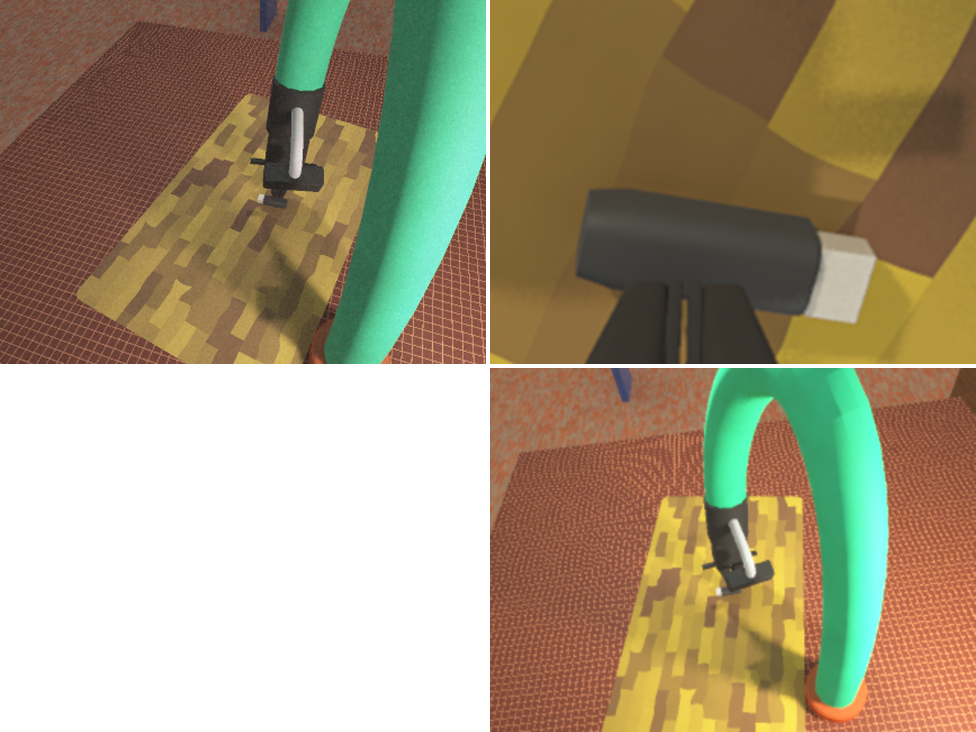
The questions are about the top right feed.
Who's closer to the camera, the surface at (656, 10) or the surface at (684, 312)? the surface at (656, 10)
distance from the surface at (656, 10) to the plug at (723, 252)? approximately 3.9 centimeters
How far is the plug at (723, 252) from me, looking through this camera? approximately 14.3 centimeters
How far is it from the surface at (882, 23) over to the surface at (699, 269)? approximately 4.8 centimeters
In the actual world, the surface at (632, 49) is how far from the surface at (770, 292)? approximately 4.4 centimeters
